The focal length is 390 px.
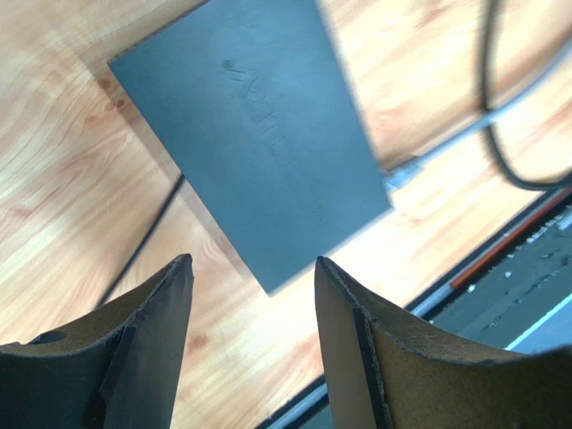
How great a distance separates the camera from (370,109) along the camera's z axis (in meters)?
0.251

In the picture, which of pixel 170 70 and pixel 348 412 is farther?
pixel 170 70

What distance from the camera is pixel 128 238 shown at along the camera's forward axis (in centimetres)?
21.7

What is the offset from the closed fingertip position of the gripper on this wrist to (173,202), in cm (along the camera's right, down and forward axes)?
(-5.3, -2.7, 7.2)

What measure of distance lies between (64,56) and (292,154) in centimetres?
12.0

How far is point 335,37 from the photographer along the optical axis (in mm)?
222

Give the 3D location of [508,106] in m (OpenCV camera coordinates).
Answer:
(0.162, -0.079, 0.297)

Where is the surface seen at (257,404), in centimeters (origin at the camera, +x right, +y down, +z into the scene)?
(-2.4, 15.9, 31.9)

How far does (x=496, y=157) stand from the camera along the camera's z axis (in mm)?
312

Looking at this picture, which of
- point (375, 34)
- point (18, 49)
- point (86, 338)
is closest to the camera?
point (86, 338)

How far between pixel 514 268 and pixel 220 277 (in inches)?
11.53

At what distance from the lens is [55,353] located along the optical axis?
0.175 feet

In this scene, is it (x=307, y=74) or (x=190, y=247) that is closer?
(x=307, y=74)

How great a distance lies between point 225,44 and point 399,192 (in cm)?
17.1

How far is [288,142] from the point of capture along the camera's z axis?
0.206 m

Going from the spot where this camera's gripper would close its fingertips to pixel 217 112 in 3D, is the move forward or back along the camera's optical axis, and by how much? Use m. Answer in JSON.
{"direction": "forward", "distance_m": 0.035}

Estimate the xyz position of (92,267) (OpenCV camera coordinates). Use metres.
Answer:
(-0.113, 0.031, 0.215)

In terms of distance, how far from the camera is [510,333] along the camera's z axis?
423mm

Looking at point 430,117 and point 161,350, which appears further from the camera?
point 430,117

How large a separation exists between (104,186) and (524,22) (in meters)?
0.291

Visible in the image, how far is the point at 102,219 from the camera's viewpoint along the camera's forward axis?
20.6 centimetres

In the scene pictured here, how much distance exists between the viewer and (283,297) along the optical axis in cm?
28.4

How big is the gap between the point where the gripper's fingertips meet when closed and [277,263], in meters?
0.088

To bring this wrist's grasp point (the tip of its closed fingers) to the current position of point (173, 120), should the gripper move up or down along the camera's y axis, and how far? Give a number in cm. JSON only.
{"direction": "up", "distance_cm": 6.4}

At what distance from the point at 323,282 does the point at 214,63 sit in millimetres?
111

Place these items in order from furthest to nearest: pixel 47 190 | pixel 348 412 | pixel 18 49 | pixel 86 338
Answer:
pixel 47 190 → pixel 18 49 → pixel 348 412 → pixel 86 338

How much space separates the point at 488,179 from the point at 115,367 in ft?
1.069
